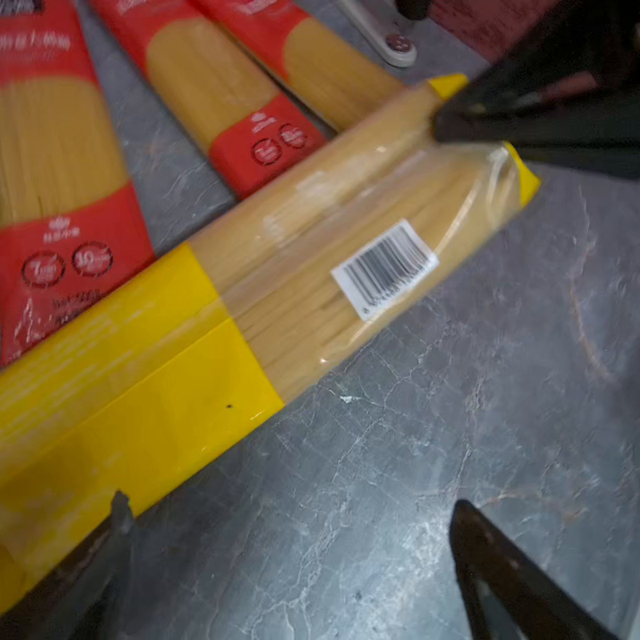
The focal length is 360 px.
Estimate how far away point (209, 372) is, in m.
0.155
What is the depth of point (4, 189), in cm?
21.3
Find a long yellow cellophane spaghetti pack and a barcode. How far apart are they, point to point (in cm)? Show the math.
Long yellow cellophane spaghetti pack: at (110, 414), depth ≈ 15.3 cm
Barcode: at (390, 265), depth ≈ 15.3 cm
Difference across the image ≈ 13.3 cm
Depth difference = 15.3 - 15.3 = 0.0 cm
Total distance = √(difference across the image² + depth difference²) = √(13.3² + 0.0²) = 13.3 cm
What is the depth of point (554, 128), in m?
0.126
